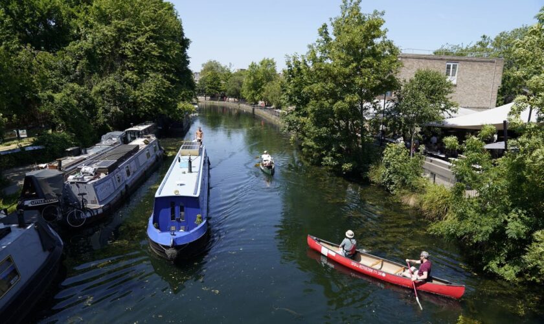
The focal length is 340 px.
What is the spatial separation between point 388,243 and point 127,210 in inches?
648

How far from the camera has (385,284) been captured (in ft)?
48.2

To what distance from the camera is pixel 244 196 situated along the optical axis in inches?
1015

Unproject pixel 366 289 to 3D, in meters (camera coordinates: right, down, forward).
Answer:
(4.00, 5.41, 14.45)

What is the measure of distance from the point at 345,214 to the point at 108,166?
51.8 feet

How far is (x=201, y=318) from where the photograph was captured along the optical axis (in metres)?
12.4

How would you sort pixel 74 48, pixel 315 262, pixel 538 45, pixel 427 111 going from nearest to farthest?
1. pixel 538 45
2. pixel 315 262
3. pixel 427 111
4. pixel 74 48

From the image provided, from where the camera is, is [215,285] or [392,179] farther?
[392,179]

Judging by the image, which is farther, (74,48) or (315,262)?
(74,48)

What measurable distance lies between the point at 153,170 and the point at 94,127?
11238 millimetres

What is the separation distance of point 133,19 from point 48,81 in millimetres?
15540

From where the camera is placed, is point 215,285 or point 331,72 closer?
point 215,285

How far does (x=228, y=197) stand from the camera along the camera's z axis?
25562 mm

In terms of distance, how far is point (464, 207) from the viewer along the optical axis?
1509 centimetres

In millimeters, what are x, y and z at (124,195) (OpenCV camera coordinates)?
(-10467, 2370, 24156)

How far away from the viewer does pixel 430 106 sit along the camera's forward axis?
24.2 metres

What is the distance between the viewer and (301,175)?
31.9 metres

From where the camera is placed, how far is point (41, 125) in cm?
4000

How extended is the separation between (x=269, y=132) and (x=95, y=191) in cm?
4191

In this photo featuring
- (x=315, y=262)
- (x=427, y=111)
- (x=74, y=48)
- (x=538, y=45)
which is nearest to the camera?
(x=538, y=45)

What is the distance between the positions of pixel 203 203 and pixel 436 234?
12922 millimetres

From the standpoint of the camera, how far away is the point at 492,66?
3784cm

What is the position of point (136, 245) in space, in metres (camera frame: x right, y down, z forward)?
(-7.01, 4.36, 17.66)
